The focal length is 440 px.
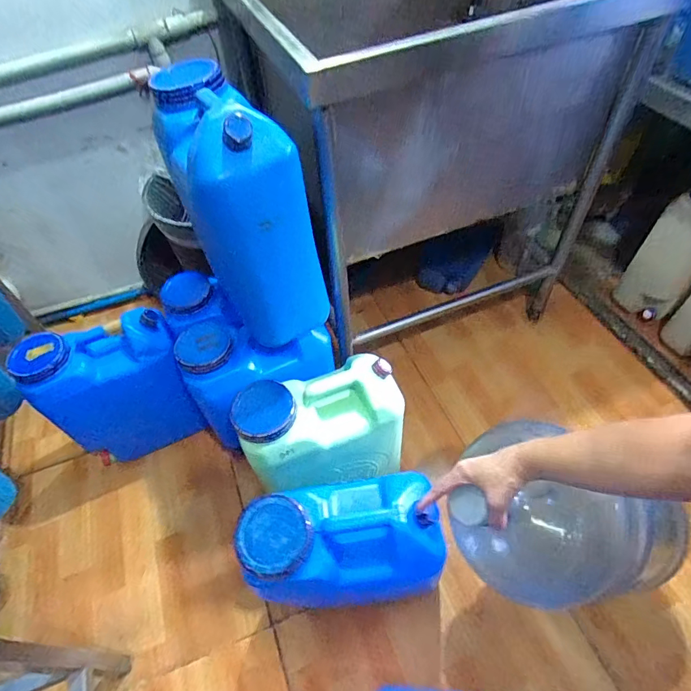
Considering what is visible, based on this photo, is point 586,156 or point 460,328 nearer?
point 586,156

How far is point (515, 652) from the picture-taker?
3.008 feet

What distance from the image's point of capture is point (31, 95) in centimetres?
115.8

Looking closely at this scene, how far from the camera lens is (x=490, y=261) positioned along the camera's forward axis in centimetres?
152.4

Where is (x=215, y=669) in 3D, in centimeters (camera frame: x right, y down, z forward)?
(-28.2, 70.1, 93.1)

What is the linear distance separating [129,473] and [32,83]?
1.075 meters

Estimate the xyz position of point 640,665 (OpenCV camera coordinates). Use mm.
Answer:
(606, 658, 905)

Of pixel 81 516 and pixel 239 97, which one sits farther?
pixel 81 516

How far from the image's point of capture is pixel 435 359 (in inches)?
54.56

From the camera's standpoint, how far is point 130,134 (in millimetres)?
1276

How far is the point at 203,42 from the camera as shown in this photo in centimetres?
117.0

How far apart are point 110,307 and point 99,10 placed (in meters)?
0.937

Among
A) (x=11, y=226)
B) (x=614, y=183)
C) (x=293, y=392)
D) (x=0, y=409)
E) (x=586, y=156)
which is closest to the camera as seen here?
(x=293, y=392)

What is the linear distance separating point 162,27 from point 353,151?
710 mm

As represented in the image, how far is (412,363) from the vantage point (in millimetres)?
1380

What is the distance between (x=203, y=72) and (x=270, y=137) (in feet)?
0.726

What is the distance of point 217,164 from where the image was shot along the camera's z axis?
0.605 m

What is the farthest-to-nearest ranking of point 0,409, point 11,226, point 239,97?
1. point 11,226
2. point 0,409
3. point 239,97

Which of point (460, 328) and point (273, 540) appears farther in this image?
point (460, 328)

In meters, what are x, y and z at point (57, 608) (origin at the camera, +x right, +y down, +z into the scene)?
(-0.687, 0.629, 1.024)

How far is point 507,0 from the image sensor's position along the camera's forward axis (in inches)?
44.06

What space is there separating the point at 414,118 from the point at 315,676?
3.668 ft

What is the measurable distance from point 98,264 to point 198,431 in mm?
821
